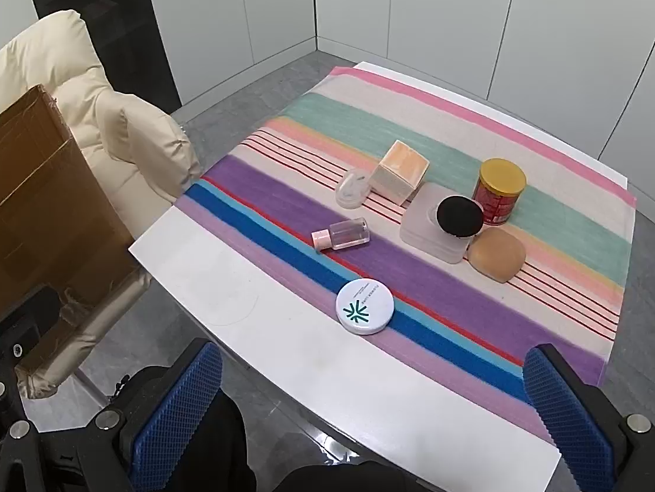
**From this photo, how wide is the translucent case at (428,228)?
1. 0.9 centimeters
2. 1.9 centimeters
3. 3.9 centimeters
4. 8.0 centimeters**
4.

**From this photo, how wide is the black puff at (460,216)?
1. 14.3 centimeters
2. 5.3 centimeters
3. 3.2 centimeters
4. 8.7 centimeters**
2.

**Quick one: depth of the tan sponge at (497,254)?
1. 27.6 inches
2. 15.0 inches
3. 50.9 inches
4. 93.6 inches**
2.

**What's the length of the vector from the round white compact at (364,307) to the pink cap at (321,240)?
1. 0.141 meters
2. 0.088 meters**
2.

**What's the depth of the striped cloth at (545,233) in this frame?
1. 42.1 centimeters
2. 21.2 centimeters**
1.

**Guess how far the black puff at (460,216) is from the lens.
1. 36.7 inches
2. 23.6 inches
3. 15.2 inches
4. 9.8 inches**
3.

